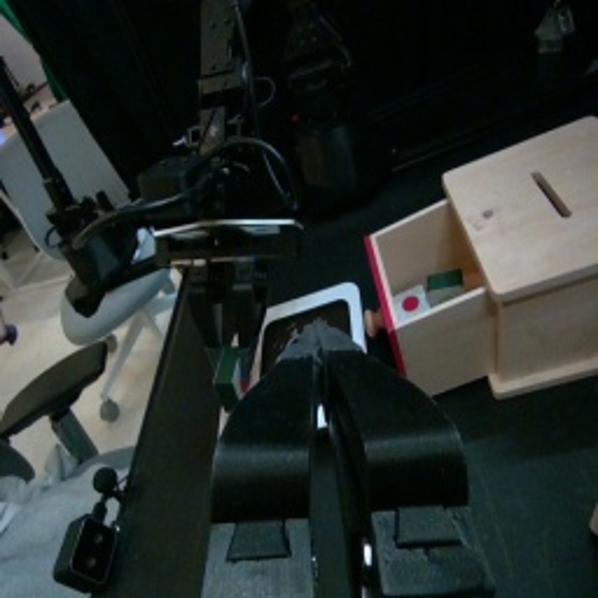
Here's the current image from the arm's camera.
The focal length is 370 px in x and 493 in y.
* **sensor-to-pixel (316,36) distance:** 54.1 centimetres
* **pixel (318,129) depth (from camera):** 59.7 centimetres
